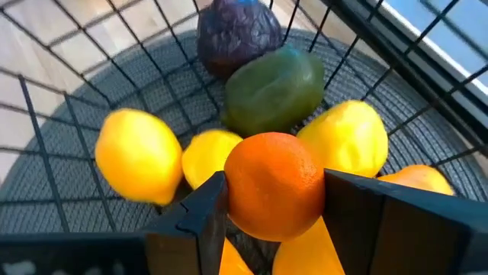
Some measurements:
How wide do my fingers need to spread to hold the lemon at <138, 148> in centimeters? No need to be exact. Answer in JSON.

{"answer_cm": 6}

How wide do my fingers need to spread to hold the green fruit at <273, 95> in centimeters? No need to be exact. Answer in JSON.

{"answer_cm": 5}

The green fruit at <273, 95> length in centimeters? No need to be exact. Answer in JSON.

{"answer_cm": 8}

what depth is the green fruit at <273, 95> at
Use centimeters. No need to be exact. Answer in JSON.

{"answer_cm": 16}

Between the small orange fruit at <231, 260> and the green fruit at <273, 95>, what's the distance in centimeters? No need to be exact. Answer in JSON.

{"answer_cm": 10}

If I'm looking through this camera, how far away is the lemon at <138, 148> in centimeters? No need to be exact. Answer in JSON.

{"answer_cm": 15}

